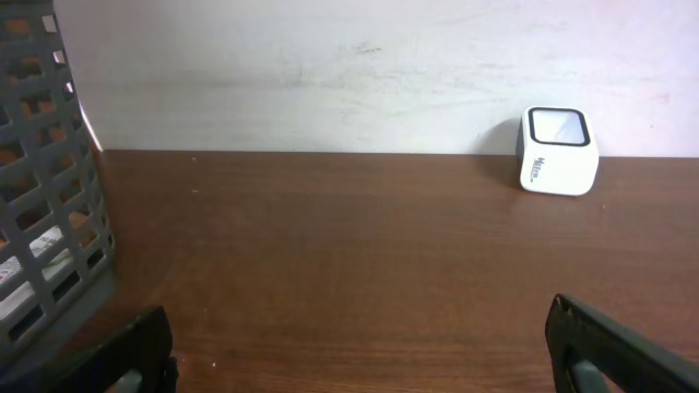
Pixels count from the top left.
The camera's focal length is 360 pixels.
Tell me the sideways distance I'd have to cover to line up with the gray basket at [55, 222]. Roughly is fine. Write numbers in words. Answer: Left by twenty-two centimetres.
